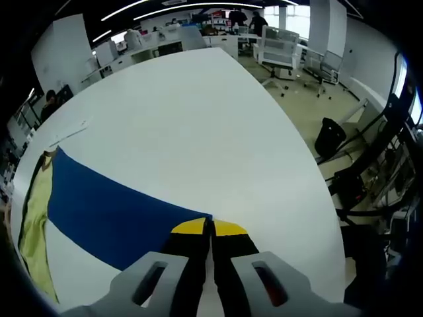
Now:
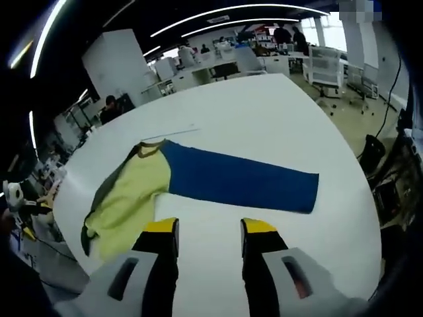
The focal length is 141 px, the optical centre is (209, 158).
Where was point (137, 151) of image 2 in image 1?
[42, 163]
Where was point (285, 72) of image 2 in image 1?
[233, 52]
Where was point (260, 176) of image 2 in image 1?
[110, 212]
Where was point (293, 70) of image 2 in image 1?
[245, 53]
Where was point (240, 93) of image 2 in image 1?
[152, 72]
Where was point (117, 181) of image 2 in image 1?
[28, 202]
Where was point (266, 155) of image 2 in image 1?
[128, 170]
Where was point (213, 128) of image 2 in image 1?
[96, 125]
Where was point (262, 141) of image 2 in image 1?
[133, 142]
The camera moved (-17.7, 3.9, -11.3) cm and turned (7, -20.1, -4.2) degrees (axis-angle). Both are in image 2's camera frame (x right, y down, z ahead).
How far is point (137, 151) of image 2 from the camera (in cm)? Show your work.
Match in image 1: (42, 163)
Lens distortion: too large to triangulate
Depth by eye ≈ 48.9 cm
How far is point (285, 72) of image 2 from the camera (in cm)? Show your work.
Match in image 1: (233, 52)
Lens distortion: too large to triangulate
Depth by eye ≈ 162.6 cm
